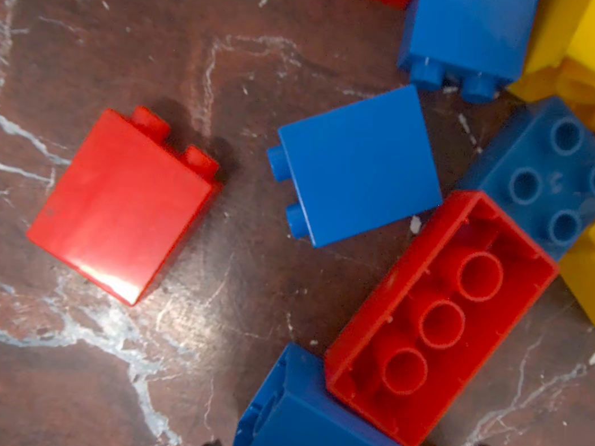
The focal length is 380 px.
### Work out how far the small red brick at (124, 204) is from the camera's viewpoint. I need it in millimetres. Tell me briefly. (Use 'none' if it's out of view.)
Approximately 106 mm.

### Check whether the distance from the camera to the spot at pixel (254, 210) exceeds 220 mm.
no

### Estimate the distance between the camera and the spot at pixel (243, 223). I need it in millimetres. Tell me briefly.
It's 121 mm away.

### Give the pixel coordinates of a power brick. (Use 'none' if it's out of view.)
none

